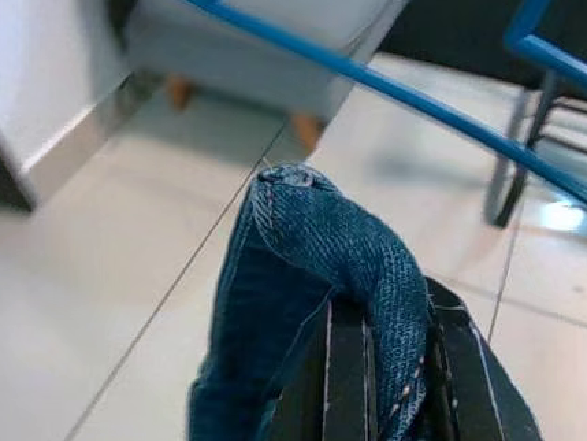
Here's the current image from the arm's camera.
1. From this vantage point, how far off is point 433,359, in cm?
Around 7.9 centimetres.
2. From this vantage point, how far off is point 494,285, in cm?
Around 89.2 centimetres.
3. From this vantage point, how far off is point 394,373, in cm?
Around 7.6 centimetres.
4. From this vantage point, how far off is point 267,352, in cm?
Around 13.5 centimetres.
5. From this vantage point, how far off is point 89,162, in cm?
Around 107.6 centimetres.
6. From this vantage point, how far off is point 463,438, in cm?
Around 6.6 centimetres.
